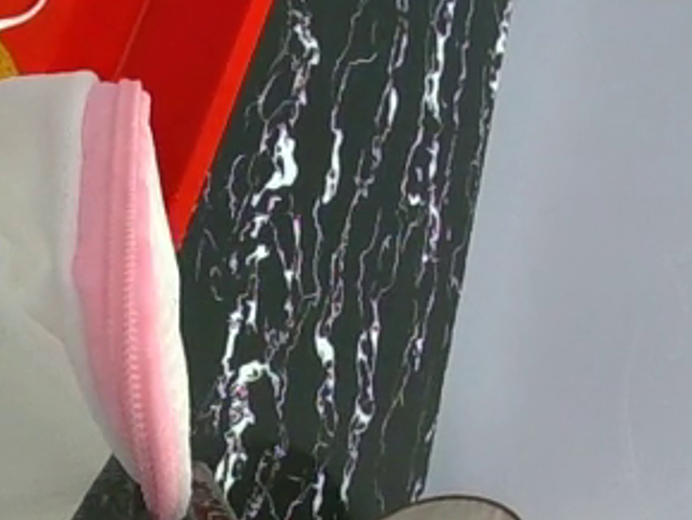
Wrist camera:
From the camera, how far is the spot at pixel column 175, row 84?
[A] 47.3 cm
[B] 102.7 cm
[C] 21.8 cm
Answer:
A
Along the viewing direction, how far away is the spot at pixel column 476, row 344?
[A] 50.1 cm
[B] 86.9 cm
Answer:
B
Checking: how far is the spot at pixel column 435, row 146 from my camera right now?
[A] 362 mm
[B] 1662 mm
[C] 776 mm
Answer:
C
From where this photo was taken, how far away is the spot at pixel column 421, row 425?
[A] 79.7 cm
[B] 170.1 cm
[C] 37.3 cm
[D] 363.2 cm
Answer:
A
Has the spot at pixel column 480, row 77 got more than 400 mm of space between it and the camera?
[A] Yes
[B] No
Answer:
A
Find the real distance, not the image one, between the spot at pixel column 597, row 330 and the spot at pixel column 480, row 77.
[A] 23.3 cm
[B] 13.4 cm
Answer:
A
